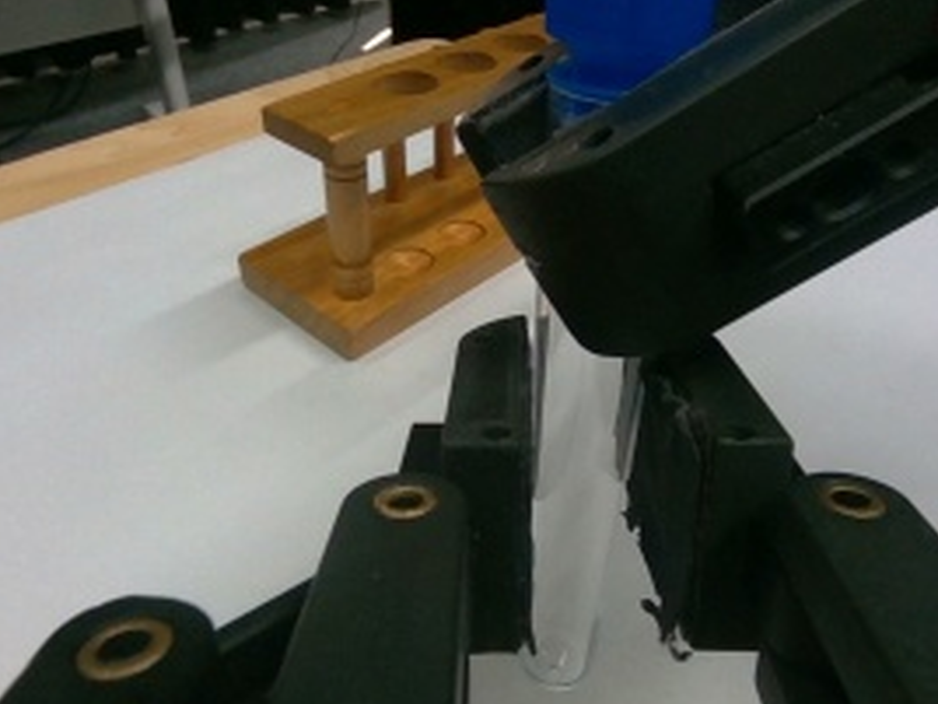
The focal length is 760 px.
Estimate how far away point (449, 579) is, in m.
0.06
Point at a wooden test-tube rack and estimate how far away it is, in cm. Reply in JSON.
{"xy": [404, 243], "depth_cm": 31.0}
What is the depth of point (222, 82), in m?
2.02
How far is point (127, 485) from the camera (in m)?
0.23
